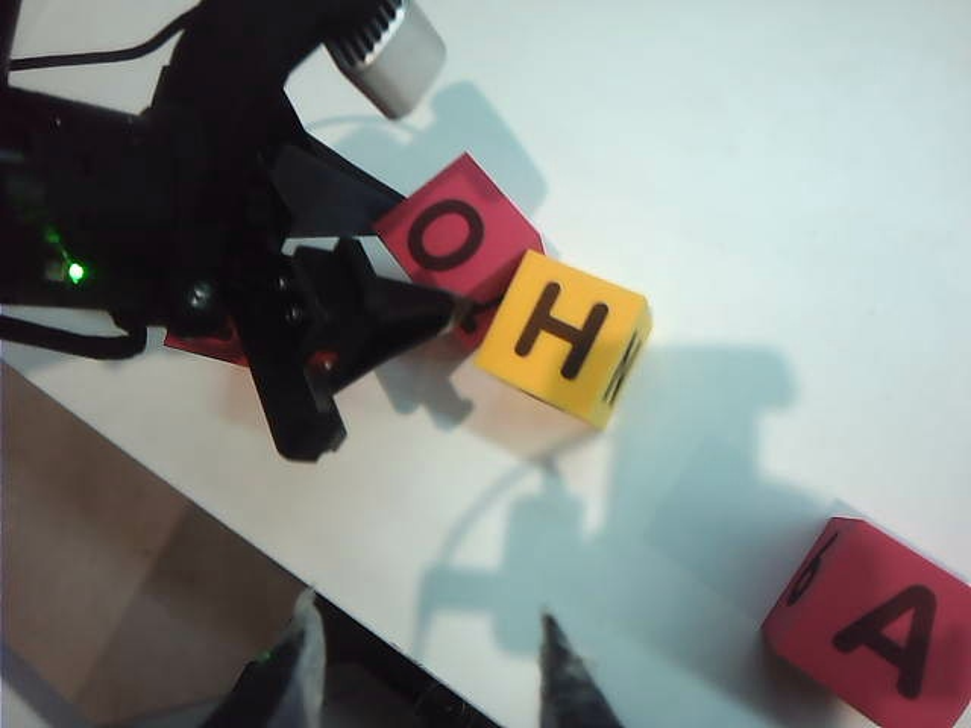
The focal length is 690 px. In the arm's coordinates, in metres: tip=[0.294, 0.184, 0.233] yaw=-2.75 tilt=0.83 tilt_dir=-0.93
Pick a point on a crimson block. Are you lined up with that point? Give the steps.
Crimson block: at (457, 235)
Going straight down, the gripper lands at: (605, 568)
Offset right in the image: about -0.048 m
Offset up in the image: about 0.126 m
Image right, in the arm's axes = (cos(yaw), sin(yaw)) = (cos(-2.75), sin(-2.75)) = (-0.924, -0.382)
Image up, in the arm's axes = (-sin(yaw), cos(yaw)) = (0.382, -0.924)
Move = offset right * image right + offset up * image up = -0.048 * (-0.924, -0.382) + 0.126 * (0.382, -0.924) = (0.092, -0.098) m
Goal = tip + move = (0.294, 0.184) + (0.092, -0.098) = (0.386, 0.086) m
Distance to move = sqrt(0.092^2 + (-0.098)^2) = 0.134 m
Lined up (within 0.02 m)? 0.134 >= 0.02, so no
